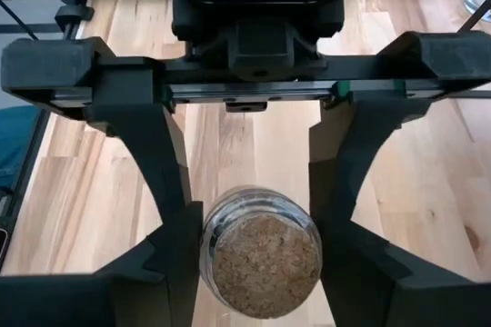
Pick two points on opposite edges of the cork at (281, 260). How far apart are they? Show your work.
Actual size ≈ 3.1 cm
Edges: (216, 283), (317, 249)
Apparent size = √((317 − 216)² + (283 − 249)²) = 107 px
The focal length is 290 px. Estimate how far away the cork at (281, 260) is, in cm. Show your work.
Depth = focal length × actual size / apparent size = 290 × 3.1 / 107 = 8.4 cm
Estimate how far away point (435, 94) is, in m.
0.114
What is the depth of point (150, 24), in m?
0.470
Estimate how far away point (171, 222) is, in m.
0.085
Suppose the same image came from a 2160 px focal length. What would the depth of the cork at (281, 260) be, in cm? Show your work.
Depth = focal length × actual size / apparent size = 2160 × 3.1 / 107 = 62.6 cm
